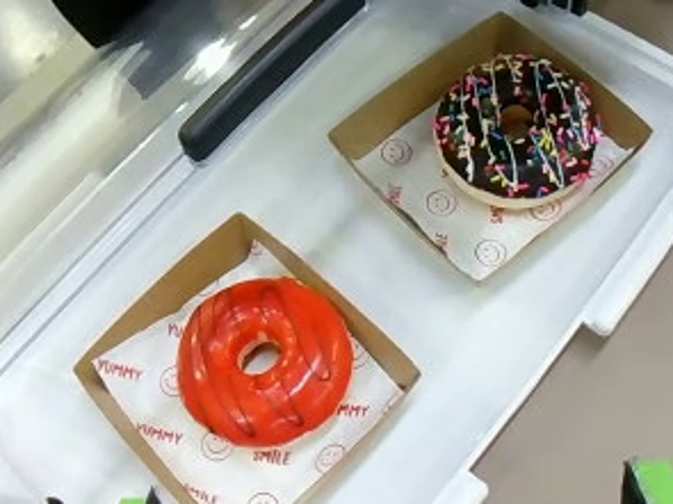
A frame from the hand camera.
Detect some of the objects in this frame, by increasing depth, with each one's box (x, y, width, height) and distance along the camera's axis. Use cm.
1. red frosted donut: [178, 278, 176, 169], 40.2 cm
2. chocolate sprinkle donut: [433, 55, 165, 150], 45.4 cm

